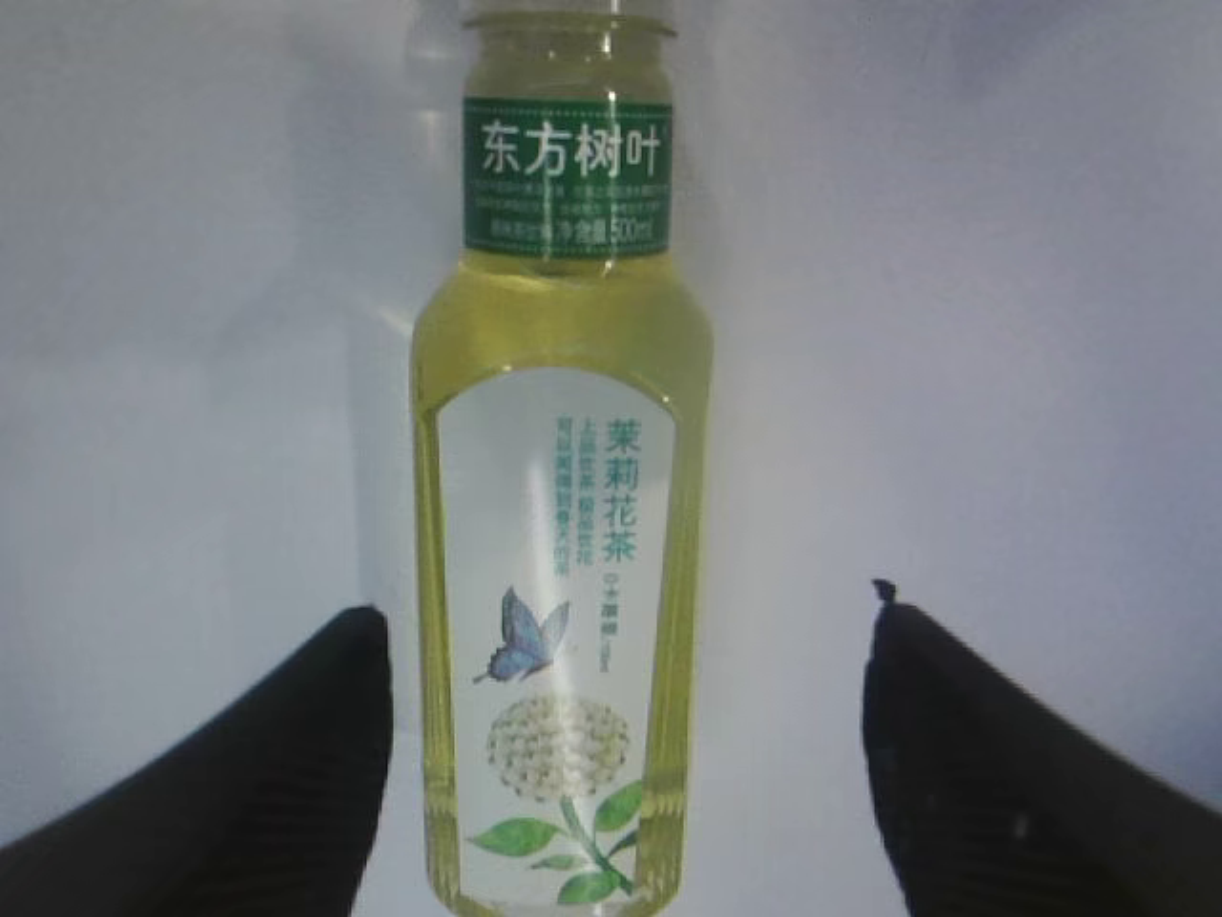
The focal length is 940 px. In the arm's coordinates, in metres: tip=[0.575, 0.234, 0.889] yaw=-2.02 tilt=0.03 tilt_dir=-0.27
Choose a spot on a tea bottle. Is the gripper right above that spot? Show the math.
Tea bottle: at (558, 476)
Where the gripper would land: (627, 503)
Gap right in the picture ≈ -0.013 m
Gap up in the picture ≈ 0.006 m
Picture right, in the arm's axes = (cos(yaw), sin(yaw)) = (cos(-2.02), sin(-2.02)) = (-0.434, -0.901)
Picture up, in the arm's axes = (-sin(yaw), cos(yaw)) = (0.901, -0.434)
Move = gap right · picture right + gap up · picture up = -0.013 · (-0.434, -0.901) + 0.006 · (0.901, -0.434) = (0.011, 0.009) m
New position = tip + move = (0.575, 0.234) + (0.011, 0.009) = (0.586, 0.243) m
Distance to move = √(0.011² + 0.009²) = 0.014 m
Lined up (within 0.02 m)? 0.014 < 0.02, so yes
